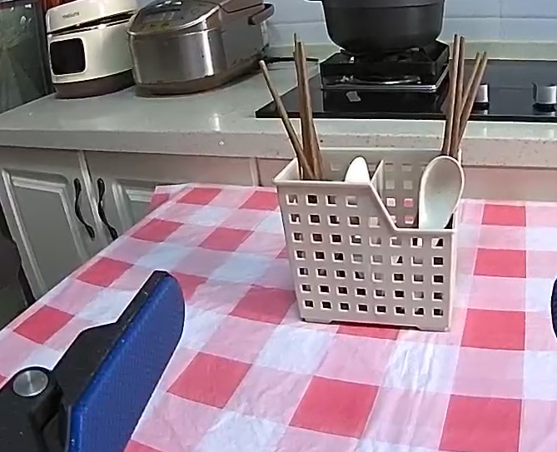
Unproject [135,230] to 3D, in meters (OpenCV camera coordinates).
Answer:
(-0.204, 0.012, 0.715)

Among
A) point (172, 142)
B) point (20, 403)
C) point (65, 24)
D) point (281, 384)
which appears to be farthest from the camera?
point (65, 24)

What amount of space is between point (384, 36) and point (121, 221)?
607 millimetres

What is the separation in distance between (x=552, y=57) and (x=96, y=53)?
1059mm

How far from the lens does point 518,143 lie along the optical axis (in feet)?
1.930

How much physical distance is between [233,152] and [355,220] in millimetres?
392

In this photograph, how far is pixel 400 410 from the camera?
0.368 meters

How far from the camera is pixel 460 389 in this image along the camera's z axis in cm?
37.4

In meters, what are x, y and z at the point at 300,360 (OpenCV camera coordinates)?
(0.017, 0.118, 0.440)

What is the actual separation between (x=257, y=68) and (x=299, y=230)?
80.2 cm

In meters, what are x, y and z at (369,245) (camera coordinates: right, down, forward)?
(0.074, 0.017, 0.421)

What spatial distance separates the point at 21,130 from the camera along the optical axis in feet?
3.229

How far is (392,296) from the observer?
0.439m

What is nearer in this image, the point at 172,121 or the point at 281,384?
the point at 281,384

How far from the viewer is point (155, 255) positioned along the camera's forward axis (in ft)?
2.114

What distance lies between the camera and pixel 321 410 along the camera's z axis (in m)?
0.384

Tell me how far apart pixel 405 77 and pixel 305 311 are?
53.5 cm

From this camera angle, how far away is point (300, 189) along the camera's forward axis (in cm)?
41.7

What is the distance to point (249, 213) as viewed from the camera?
724mm

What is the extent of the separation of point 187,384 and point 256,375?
60 millimetres

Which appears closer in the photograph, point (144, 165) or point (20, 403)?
point (20, 403)

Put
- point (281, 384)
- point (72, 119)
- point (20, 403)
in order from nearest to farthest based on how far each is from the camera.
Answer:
point (20, 403)
point (281, 384)
point (72, 119)
